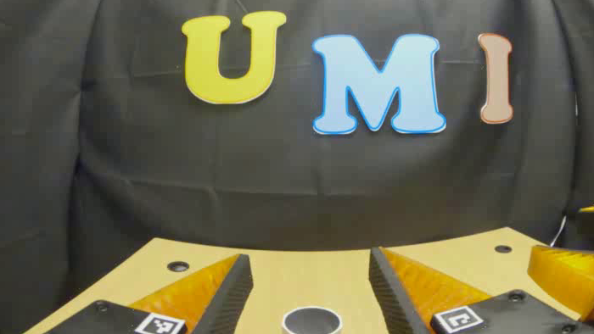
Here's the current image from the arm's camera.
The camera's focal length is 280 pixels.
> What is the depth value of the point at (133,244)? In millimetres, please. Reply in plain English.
The distance from the camera to the point at (133,244) is 792 millimetres.
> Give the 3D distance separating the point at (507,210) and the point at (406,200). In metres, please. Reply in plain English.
As the crow flies, the point at (507,210) to the point at (406,200) is 0.381 metres.
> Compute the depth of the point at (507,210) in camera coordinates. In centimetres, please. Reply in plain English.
The range from the camera to the point at (507,210) is 68.7 centimetres.
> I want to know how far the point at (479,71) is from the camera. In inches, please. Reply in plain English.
The distance from the camera to the point at (479,71) is 25.1 inches.
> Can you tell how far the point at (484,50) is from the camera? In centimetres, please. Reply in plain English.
The camera sees the point at (484,50) at a depth of 61.4 centimetres.
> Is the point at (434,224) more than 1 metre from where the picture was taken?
No
